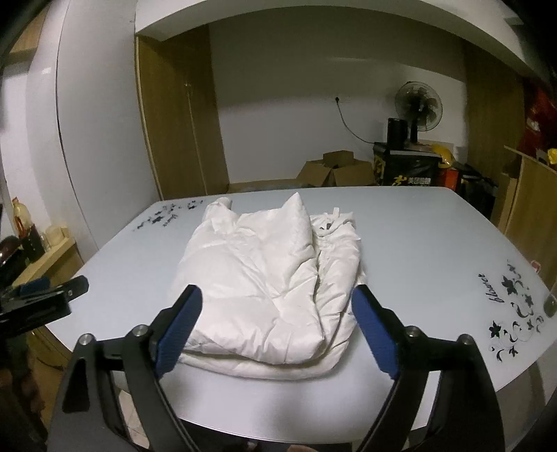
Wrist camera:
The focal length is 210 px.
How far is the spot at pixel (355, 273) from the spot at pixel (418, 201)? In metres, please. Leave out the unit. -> 0.544
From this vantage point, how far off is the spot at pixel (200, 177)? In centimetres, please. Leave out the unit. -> 162.7
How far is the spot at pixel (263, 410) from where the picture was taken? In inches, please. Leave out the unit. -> 7.7
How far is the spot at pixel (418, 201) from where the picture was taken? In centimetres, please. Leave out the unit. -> 66.2
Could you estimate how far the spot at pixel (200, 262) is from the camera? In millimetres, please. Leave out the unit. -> 367
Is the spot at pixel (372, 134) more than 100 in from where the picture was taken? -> no
